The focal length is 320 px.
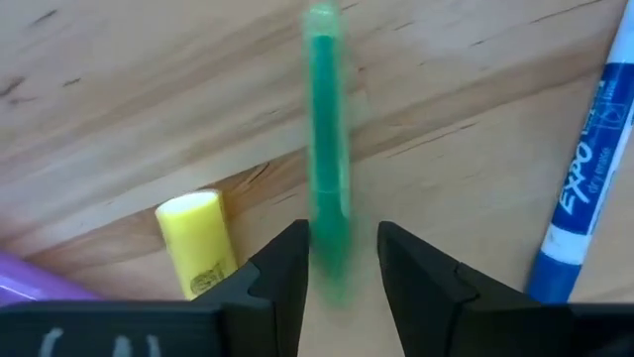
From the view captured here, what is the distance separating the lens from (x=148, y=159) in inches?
4.21

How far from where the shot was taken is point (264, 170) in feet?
0.35

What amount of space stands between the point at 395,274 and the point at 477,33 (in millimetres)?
73

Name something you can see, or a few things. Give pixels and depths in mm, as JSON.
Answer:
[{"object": "green marker", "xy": [325, 170], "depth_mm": 105}]

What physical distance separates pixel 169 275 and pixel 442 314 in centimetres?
9.9

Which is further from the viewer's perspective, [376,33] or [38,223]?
[38,223]

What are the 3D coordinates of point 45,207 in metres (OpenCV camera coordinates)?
(-0.099, 0.009, 0.114)

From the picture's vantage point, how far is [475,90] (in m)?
0.10

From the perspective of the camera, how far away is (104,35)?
0.10m

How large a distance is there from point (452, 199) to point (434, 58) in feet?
0.15

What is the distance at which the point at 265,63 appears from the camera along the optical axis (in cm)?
9.7

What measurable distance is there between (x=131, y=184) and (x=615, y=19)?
0.513ft

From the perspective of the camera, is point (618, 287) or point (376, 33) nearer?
point (376, 33)

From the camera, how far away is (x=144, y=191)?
0.11 m

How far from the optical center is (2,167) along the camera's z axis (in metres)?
0.11

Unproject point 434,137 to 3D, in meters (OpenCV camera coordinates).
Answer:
(0.036, -0.014, 0.101)

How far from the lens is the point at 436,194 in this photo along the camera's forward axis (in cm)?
10.7
